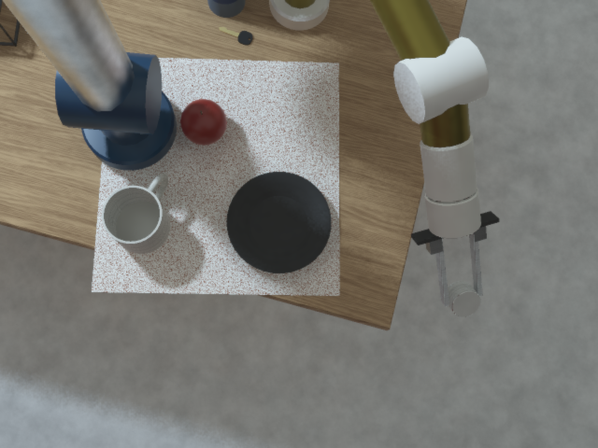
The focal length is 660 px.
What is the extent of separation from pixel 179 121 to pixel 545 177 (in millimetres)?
1063

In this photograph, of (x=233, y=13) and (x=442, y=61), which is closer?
(x=442, y=61)

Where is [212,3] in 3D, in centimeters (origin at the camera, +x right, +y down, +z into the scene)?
(-13.4, -34.4, 103.3)

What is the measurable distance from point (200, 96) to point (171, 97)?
0.04 meters

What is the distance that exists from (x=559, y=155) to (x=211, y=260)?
1.12 meters

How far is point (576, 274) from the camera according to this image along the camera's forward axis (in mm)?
1649

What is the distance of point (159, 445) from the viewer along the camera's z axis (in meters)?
1.52

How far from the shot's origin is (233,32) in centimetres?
105.4

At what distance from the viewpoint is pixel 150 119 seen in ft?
2.87

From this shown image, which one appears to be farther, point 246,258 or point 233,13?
point 233,13

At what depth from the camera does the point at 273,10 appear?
3.431 feet

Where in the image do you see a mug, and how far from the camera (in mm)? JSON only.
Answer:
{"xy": [137, 217], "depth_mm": 978}

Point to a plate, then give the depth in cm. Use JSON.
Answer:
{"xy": [278, 222], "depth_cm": 98.6}

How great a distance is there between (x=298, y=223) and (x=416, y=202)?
7.19 inches

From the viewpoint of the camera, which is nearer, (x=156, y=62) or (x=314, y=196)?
(x=156, y=62)

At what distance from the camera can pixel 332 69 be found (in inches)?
41.29

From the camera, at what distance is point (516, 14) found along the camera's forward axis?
5.913 ft

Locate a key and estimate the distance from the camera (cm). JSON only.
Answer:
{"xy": [240, 35], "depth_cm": 105.2}

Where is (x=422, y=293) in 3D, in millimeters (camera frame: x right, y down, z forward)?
(302, 170, 1621)

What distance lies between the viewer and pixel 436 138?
0.76 metres
